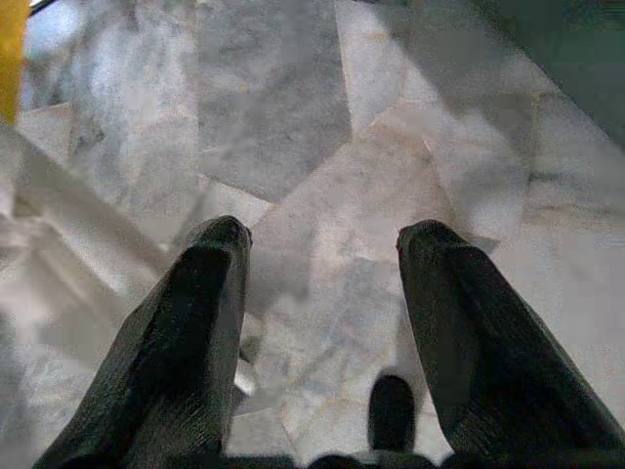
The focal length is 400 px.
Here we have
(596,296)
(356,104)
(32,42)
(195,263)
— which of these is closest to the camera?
(195,263)

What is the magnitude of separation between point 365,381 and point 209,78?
0.669m

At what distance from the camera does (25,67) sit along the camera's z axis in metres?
0.958

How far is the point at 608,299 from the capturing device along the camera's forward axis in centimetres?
57.7

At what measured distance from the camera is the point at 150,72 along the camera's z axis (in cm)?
87.4

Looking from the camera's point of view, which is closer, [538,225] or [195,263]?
[195,263]

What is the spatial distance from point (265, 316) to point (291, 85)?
1.470 feet

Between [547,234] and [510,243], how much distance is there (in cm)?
5.6

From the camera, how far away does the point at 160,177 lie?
79.6 cm

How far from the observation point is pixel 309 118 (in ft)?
2.475

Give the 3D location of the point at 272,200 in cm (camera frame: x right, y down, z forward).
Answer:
(-7.2, -5.7, 72.7)

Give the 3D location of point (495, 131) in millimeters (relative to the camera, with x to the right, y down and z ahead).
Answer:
(312, -171, 672)

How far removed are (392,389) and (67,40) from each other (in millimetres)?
1064

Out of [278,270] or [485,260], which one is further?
[278,270]

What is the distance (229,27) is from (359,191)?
488mm

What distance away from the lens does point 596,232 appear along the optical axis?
23.72 inches

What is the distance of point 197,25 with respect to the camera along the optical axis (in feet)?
2.895

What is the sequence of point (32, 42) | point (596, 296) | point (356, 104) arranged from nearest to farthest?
point (596, 296)
point (356, 104)
point (32, 42)

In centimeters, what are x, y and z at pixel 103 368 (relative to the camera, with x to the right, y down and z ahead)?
(-3.3, 2.2, 6.3)

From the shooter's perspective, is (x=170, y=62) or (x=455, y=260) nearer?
(x=455, y=260)

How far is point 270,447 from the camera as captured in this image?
0.629 m

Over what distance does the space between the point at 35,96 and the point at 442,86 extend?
3.000 feet

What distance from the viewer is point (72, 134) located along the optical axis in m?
0.875
